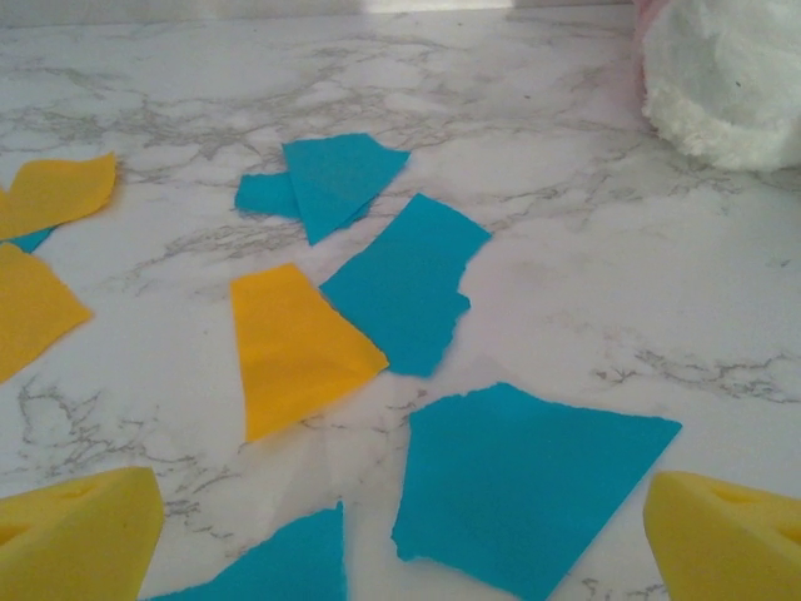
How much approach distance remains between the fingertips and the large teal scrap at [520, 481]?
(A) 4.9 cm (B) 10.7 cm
A
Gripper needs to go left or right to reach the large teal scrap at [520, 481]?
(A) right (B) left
A
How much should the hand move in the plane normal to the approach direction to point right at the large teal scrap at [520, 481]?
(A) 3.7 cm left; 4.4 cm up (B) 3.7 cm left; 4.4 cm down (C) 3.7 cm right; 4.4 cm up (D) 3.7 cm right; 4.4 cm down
D
